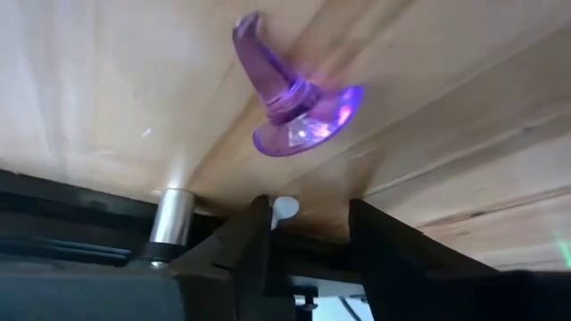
How far back from the lens is the small whitish trinket @ [285, 208]?
1: 10.5 centimetres
2: 16.9 centimetres
Answer:
1
Identify whether the small whitish trinket @ [285, 208] is left or right of the gripper in the image.
1: right
2: left
Answer:
2
In the wrist image, what vertical offset does the small whitish trinket @ [285, 208] have from the end effector's pointing axis?
Answer:
up 0.4 centimetres
